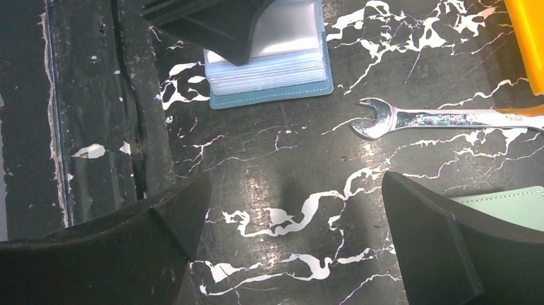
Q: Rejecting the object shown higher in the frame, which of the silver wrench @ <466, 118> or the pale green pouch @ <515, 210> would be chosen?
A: The pale green pouch.
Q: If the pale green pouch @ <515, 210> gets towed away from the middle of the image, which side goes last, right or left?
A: Left.
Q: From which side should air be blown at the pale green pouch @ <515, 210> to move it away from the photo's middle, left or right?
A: Left.
